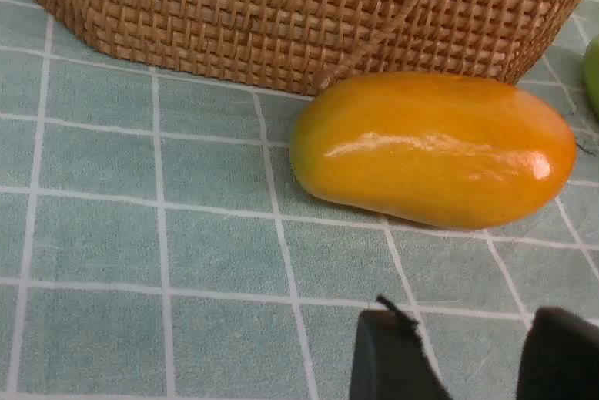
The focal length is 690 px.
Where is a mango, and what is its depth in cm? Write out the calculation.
Location: (430, 149)
Edge pixels: (292, 131), (573, 167)
Apparent size = sqrt((573 - 292)^2 + (167 - 131)^2) = 283 px
Actual size ≈ 11.1 cm
Distance from the camera = focal length * actual size / apparent size = 690 * 11.1 / 283 = 27.1 cm
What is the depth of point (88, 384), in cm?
21.4
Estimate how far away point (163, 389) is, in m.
0.22
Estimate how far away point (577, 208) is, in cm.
34.6
